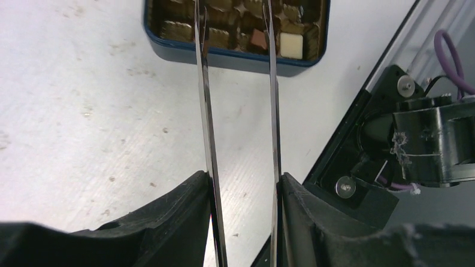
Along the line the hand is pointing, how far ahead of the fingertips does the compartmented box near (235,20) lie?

193 millimeters

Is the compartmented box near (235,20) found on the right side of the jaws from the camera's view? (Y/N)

N

